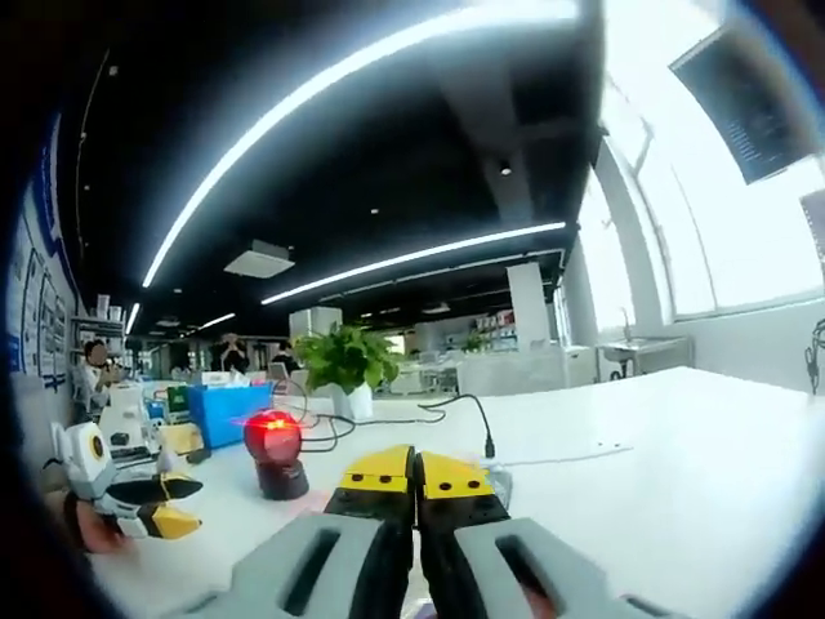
Query: With depth measured from the camera, does `depth(the plant) < depth(the scanner)` hold?
Result: no
Query: Someone ordered these by distance from the lens, farthest first: the plant, then the scanner. Is that correct or wrong?
Result: correct
Query: If the scanner were knocked straight sideways toward the closer of the photo's left and right edges, which edge would it head for, left or right?
Result: left
